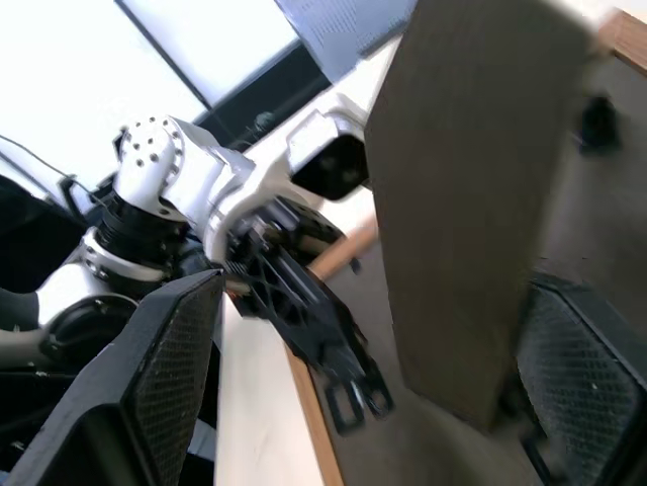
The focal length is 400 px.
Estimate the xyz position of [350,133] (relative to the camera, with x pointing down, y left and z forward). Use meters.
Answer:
(-0.048, -0.014, 0.173)

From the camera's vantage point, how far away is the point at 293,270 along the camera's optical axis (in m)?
0.159

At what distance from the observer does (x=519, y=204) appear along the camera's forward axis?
0.255 ft

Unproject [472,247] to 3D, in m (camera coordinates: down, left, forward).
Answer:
(0.001, -0.034, 0.087)

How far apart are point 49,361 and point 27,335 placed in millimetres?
23

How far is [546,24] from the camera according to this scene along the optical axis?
0.062m

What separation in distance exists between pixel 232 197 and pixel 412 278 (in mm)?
118

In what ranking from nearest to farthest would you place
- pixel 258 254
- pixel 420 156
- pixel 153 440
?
pixel 153 440 < pixel 420 156 < pixel 258 254

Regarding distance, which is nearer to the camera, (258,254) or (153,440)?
(153,440)

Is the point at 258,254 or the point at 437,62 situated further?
the point at 258,254

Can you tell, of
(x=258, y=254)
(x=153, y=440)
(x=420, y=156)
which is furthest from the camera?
(x=258, y=254)

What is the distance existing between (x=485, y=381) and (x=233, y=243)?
12.6 centimetres

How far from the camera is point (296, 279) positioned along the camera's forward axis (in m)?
0.154

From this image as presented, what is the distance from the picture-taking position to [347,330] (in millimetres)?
131

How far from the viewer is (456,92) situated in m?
0.075

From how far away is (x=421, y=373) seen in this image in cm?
13.2

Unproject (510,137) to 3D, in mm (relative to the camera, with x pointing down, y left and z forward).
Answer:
(-19, -35, 73)

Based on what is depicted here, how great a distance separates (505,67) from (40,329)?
31.6 cm

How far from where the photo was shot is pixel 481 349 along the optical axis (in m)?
0.101

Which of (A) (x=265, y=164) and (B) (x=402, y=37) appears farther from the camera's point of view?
(A) (x=265, y=164)

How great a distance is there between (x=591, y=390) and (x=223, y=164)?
203mm

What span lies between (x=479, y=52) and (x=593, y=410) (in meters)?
0.064

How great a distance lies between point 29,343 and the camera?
0.871ft
